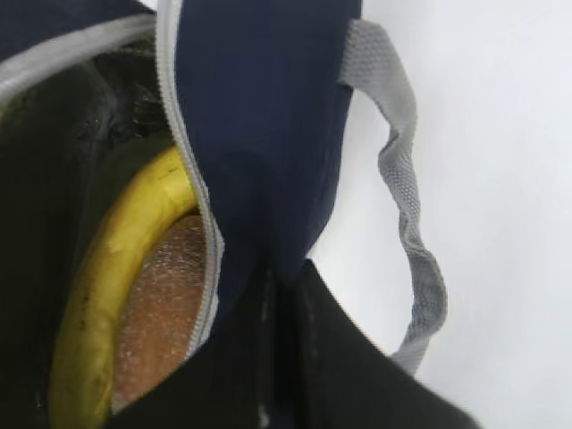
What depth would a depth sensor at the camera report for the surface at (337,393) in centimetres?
6.3
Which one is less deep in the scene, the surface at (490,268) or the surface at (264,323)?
surface at (264,323)
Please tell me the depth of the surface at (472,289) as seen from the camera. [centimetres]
33.7
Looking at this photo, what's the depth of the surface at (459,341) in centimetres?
33.5
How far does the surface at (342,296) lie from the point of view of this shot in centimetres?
33.8
